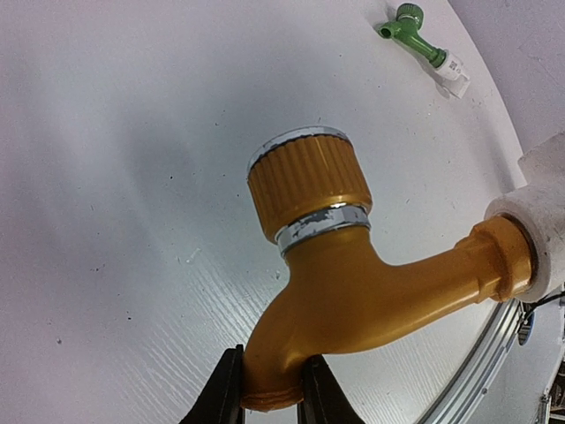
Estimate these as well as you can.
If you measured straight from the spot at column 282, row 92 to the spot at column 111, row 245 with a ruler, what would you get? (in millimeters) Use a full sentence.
The real-world distance between the spot at column 282, row 92 and the spot at column 111, row 245 is approximately 186 mm.
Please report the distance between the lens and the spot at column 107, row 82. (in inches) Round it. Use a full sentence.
The z-distance from the camera to the spot at column 107, row 82 is 8 in.
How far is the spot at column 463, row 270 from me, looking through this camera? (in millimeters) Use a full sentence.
Measured from the camera, the spot at column 463, row 270 is 73 mm away.
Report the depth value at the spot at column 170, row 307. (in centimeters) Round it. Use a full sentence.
The distance between the lens and the spot at column 170, row 307 is 20 cm.
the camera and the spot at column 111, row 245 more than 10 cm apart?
yes
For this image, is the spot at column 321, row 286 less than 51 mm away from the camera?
no
